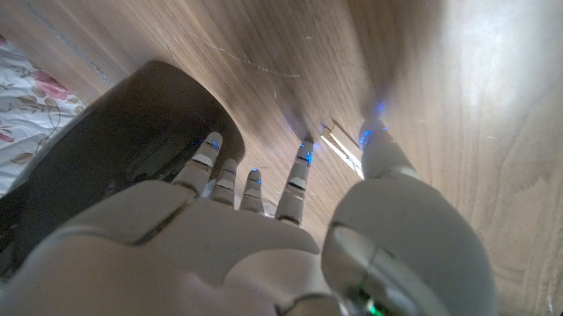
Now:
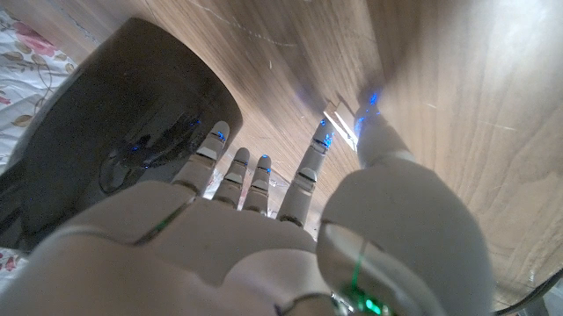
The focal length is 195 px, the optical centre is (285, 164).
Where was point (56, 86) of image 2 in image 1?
[63, 126]
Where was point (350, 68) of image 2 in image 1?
[347, 93]
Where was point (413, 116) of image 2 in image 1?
[405, 133]
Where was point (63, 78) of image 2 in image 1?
[71, 118]
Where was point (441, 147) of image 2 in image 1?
[435, 161]
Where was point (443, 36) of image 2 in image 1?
[423, 60]
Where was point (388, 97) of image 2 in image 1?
[383, 116]
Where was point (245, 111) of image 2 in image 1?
[249, 141]
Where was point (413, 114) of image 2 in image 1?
[405, 131]
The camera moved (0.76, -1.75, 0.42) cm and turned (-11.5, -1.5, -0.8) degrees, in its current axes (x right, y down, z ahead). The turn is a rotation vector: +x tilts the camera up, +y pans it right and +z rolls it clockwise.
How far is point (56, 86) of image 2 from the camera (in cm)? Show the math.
Same point in image 1: (63, 126)
Lens distortion: small
With the camera's turn undone = (63, 126) rotated by (11.5, 1.5, 0.8) degrees = (62, 82)
Shift in x = 62 - 56 = 6 px, too small to triangulate
Depth ~ 42.6 cm
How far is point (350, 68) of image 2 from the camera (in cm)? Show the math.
Same point in image 1: (347, 93)
Lens distortion: small, but non-square pixels can throw off triangulation
Depth ~ 11.7 cm
